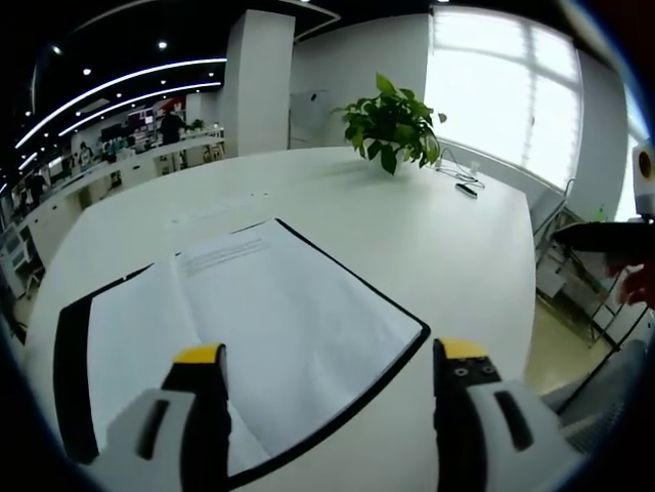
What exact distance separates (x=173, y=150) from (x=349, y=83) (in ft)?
7.767

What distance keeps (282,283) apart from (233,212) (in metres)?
0.250

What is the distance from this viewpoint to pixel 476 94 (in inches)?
53.49

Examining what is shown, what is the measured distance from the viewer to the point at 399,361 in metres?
0.179

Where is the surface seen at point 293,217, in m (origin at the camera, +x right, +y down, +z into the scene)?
(-0.070, -0.054, 0.406)

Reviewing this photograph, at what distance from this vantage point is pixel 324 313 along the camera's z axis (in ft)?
0.692

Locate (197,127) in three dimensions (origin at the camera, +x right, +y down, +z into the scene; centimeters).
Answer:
(-320.6, -285.2, 388.9)

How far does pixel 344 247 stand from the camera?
0.333 metres

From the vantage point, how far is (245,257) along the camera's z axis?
0.913ft

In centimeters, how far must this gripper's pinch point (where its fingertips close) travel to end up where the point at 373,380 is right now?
6.8

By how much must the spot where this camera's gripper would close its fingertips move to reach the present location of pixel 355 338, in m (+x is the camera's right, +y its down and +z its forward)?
(0.020, 0.027, 0.070)

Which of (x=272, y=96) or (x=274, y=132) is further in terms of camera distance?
(x=274, y=132)

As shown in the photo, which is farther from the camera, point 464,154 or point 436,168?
point 464,154

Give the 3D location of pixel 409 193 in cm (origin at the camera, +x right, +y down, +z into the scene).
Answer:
(23.6, -15.6, 59.4)

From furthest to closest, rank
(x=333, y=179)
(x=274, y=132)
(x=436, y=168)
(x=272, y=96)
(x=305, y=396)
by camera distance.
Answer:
(x=274, y=132)
(x=272, y=96)
(x=436, y=168)
(x=333, y=179)
(x=305, y=396)

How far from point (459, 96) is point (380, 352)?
2447 mm

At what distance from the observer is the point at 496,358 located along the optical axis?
16.6cm

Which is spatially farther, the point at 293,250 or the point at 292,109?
the point at 292,109

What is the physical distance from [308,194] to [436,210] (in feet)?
1.079

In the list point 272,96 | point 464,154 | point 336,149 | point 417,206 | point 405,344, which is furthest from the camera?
point 272,96

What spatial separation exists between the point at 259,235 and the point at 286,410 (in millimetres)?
261

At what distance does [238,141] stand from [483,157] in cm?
274.6

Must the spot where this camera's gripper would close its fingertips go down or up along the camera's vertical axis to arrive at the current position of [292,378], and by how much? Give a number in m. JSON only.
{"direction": "down", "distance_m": 0.049}

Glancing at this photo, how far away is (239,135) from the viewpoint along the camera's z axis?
222.9cm

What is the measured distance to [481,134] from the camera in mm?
1530

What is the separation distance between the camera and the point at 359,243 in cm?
34.5

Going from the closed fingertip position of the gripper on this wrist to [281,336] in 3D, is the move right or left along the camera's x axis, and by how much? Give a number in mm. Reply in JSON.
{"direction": "left", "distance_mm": 48}
